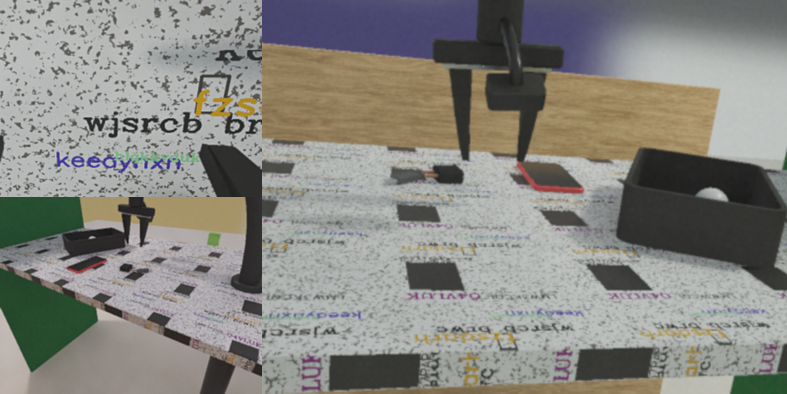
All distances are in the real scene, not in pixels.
[request] Tell me how far it is between the point at (17, 154) and the point at (211, 109). Roughly is fine.
[reply] Approx. 4 in
[request] Depth of the point at (162, 124) from the viewer? Roughly is fine.
[reply] Approx. 7 in
[request] what is distance between the point at (230, 31) and the point at (162, 124)
Roughly is fine.
[reply] Approx. 2 in
